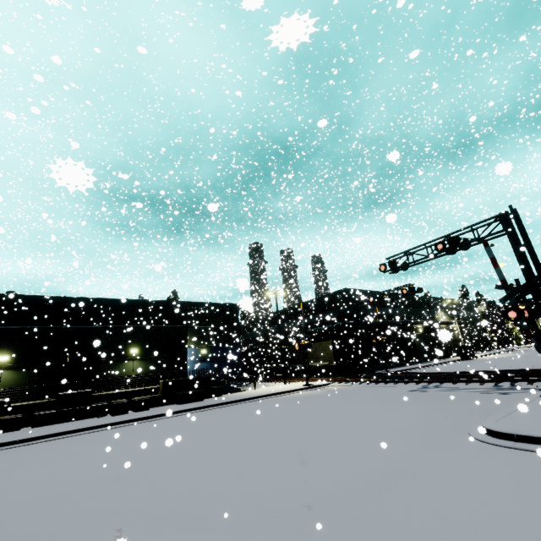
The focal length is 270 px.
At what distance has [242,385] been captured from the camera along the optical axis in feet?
115

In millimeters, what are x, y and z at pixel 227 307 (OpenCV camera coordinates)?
(-5883, 5068, 37281)

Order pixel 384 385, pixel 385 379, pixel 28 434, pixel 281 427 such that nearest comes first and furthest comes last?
pixel 281 427, pixel 28 434, pixel 384 385, pixel 385 379

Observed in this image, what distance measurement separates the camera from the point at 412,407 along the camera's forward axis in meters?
12.8

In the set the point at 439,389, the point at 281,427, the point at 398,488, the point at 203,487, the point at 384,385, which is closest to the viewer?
the point at 398,488

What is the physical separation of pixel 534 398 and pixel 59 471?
57.7ft

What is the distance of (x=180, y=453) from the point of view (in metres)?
9.34

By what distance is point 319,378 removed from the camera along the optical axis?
30.2 meters

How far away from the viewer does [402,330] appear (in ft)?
136

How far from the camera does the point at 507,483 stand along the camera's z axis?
17.3 ft

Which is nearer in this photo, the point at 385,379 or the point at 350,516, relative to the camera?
the point at 350,516

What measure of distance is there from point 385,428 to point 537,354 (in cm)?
4443

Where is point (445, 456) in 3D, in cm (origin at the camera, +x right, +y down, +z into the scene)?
(441, 471, 683)

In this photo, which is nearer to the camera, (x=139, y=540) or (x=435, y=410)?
(x=139, y=540)

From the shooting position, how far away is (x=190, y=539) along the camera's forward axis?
4.55 m

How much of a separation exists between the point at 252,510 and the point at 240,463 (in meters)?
2.77

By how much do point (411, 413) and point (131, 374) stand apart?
20.7 m

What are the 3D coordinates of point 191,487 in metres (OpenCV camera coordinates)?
(-1.92, 5.27, 6.57)

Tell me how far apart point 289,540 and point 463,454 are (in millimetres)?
5310

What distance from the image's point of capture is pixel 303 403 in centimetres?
1700

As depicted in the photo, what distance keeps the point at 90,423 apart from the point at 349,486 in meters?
16.7

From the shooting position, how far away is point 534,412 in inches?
352

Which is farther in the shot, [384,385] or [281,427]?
[384,385]
